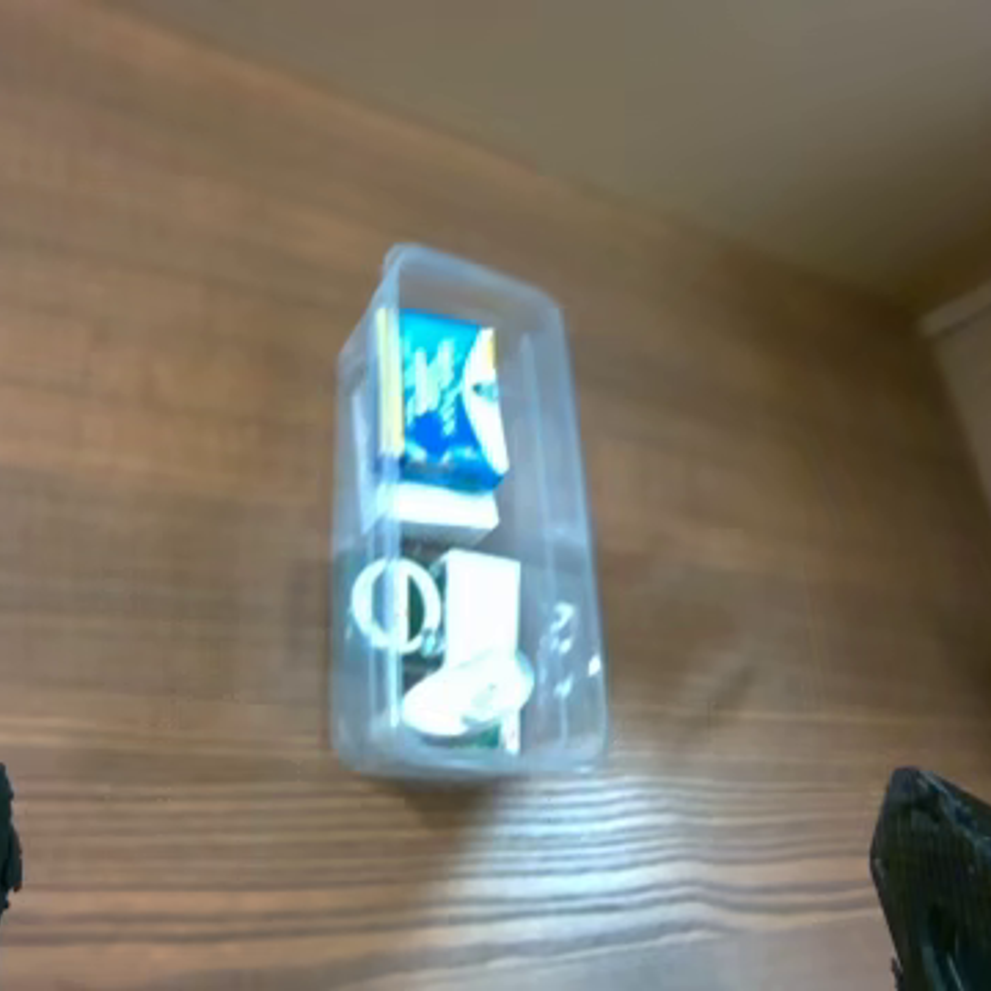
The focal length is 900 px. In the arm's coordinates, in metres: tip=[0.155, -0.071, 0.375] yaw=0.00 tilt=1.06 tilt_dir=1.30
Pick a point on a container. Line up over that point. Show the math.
Container: pixel (458, 590)
Where the gripper would land: (68, 973)
Gap right in the picture ≈ 0.175 m
Gap up in the picture ≈ 0.212 m
Picture right, in the arm's axes = (cos(yaw), sin(yaw)) = (cos(0.00), sin(0.00)) = (1.000, 0.000)
Picture up, in the arm's axes = (-sin(yaw), cos(yaw)) = (0.000, 1.000)
Move = gap right × picture right + gap up × picture up = 0.175 × (1.000, 0.000) + 0.212 × (0.000, 1.000) = (0.175, 0.212) m
New position = tip + move = (0.155, -0.071) + (0.175, 0.212) = (0.330, 0.141) m
Distance to move = √(0.175² + 0.212²) = 0.275 m
Lined up before the move (within 0.02 m)? 0.275 ≥ 0.02, so no
